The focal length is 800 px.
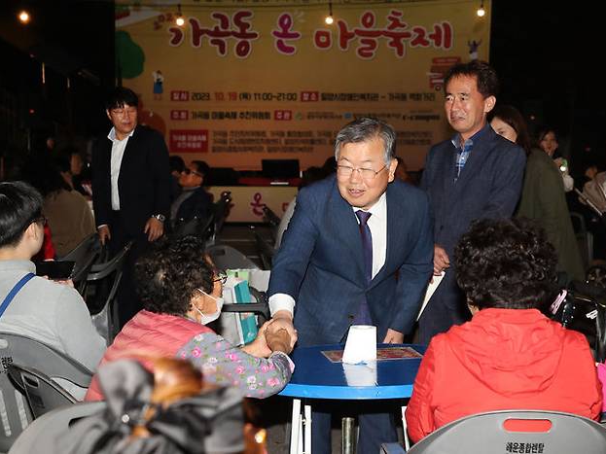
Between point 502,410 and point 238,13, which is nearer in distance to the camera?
point 502,410

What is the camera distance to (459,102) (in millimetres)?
3698

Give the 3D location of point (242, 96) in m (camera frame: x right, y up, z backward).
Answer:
(-1.05, 2.26, -13.84)

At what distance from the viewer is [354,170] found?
2854 millimetres

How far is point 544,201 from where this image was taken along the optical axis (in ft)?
15.5

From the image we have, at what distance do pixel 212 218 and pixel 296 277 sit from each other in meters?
4.56

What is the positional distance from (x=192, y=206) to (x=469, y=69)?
4243mm

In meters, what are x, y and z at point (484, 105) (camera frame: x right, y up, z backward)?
(0.85, 0.57, -3.73)

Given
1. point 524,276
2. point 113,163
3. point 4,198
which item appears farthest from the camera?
point 113,163

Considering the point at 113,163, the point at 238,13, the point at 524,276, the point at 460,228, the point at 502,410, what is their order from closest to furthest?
the point at 502,410
the point at 524,276
the point at 460,228
the point at 113,163
the point at 238,13

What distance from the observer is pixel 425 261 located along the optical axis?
3225 mm

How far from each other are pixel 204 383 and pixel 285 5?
41.8 ft

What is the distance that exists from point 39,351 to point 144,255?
439 millimetres

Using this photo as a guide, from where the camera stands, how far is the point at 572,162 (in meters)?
18.5

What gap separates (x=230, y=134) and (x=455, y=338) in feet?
39.6

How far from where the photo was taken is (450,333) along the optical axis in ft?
7.06

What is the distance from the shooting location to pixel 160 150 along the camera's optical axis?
17.9 ft

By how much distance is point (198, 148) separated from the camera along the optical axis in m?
13.8

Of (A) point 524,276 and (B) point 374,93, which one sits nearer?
(A) point 524,276

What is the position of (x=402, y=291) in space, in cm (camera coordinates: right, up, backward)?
(40, -26, -321)

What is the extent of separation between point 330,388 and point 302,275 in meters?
0.70

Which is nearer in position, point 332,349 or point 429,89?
point 332,349

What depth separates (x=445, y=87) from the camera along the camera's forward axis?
3.80 meters
